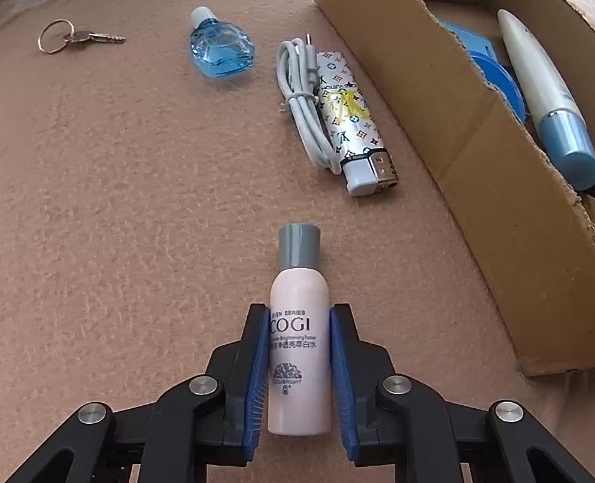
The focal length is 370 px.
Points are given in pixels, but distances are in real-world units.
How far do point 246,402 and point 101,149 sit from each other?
126 mm

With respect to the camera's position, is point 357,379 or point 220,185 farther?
point 220,185

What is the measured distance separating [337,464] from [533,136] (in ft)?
0.64

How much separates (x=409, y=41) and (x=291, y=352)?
12.9cm

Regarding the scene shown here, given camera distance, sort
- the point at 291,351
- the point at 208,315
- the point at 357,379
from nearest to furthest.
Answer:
1. the point at 357,379
2. the point at 291,351
3. the point at 208,315

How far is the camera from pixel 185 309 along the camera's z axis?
125mm

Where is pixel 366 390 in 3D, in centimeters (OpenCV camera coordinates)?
(1.6, 3.4, 7.8)

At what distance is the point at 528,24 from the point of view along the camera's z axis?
20.4 centimetres

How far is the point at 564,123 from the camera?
0.14 metres

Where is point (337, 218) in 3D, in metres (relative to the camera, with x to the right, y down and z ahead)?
(0.016, -0.009, 0.147)

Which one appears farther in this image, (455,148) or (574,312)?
(455,148)

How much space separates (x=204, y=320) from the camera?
0.12m

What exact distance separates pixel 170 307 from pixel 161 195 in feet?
0.15

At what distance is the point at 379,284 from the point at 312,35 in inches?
5.74

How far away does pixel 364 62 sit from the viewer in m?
0.18

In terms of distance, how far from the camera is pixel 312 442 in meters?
0.11

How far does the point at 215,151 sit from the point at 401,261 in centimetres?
9.0

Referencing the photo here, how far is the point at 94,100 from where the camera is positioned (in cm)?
15.2

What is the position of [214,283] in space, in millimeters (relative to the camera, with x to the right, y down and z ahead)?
(-30, 15, 130)

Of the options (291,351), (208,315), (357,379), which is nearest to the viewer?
(357,379)

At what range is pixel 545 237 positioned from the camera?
0.10 metres

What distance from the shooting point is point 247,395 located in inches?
3.07

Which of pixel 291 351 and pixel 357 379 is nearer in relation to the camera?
pixel 357 379
